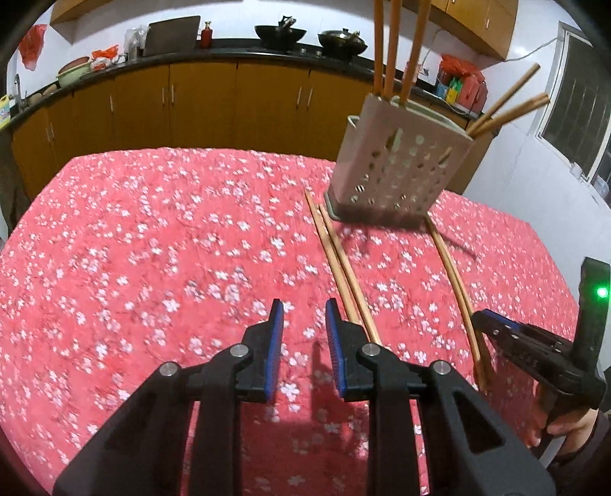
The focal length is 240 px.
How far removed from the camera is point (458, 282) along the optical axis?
0.235 m

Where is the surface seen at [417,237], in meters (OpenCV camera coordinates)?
(0.144, -0.015, 0.277)

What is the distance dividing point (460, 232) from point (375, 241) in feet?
0.596

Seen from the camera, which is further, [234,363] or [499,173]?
[499,173]

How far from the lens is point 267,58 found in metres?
0.883

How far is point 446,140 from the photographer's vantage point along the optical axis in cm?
18.3

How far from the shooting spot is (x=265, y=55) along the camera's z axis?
87.1 centimetres

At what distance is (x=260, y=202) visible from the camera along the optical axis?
25.6 cm

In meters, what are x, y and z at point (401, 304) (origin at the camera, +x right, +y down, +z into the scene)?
(0.089, 0.052, 0.201)

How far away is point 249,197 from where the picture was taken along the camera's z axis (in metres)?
0.258

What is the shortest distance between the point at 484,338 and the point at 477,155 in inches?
76.04

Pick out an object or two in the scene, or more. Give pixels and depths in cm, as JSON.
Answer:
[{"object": "perforated holder", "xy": [401, 164], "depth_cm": 20.8}, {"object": "bench", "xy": [153, 248], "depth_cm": 18.5}]

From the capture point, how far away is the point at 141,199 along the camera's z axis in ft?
0.731

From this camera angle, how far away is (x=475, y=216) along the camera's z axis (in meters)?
0.373

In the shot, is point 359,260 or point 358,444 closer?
point 358,444

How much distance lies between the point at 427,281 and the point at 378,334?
0.315ft

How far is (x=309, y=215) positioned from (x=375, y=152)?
0.327 feet

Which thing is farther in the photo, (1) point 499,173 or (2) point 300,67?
(1) point 499,173
